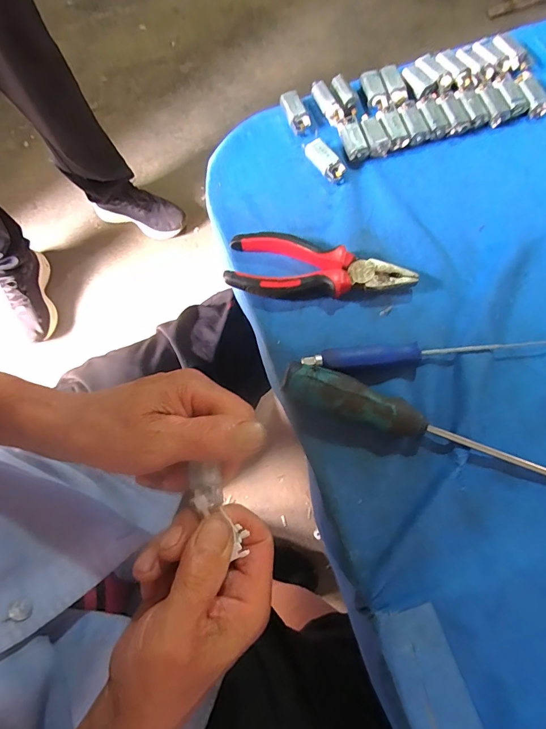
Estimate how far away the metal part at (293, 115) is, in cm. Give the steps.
Opposite edges: (285, 92), (303, 133)
Physical span across the line of sight ≈ 4.5 cm
Span in pixels = √((303 − 285)² + (133 − 92)²) = 45 px
Focal length ≈ 390 px
Distance = focal length × physical span / span in pixels = 390 × 4.5 / 45 = 39.0 cm
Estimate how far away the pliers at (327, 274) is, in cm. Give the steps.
Opposite edges: (232, 249), (416, 273)
Physical span across the line of sight ≈ 15.7 cm
Span in pixels = √((416 − 232)² + (273 − 249)²) = 186 px
Distance = focal length × physical span / span in pixels = 390 × 15.7 / 186 = 32.9 cm
